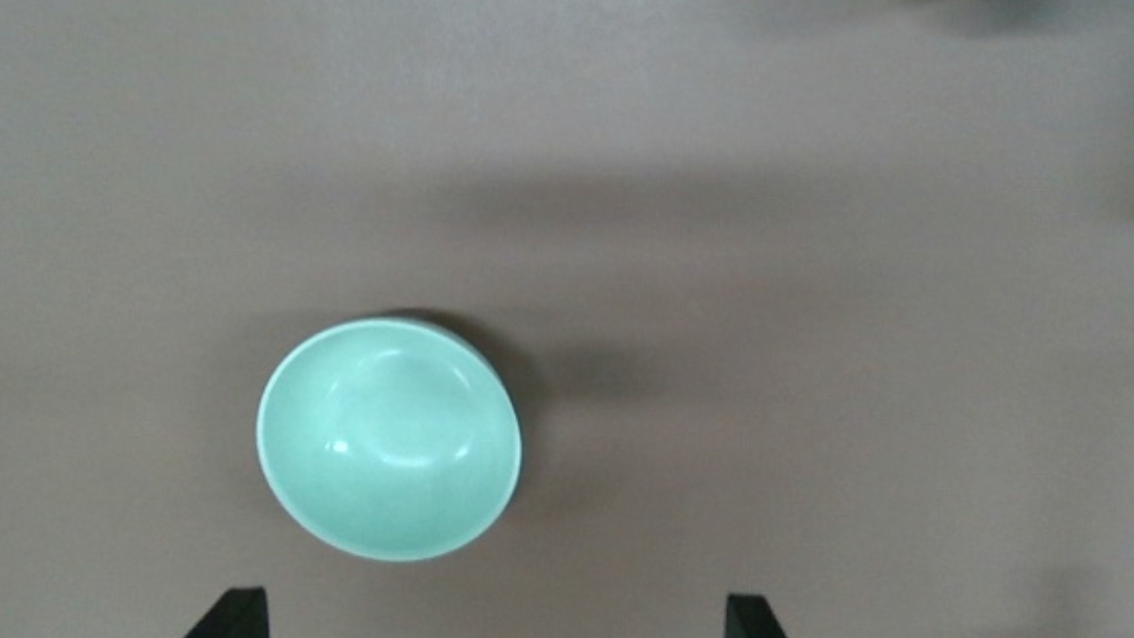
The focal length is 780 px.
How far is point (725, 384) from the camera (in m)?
0.44
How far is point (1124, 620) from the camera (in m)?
0.48
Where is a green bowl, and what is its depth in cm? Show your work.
Location: (386, 424)
Edge pixels: (257, 439), (518, 439)
Size in the image = 518 − 257 = 261 px
Actual size ≈ 13.5 cm
Distance from the camera = focal length × actual size ÷ size in the image = 780 × 13.5 ÷ 261 = 40.3 cm
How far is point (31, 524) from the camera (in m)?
0.47
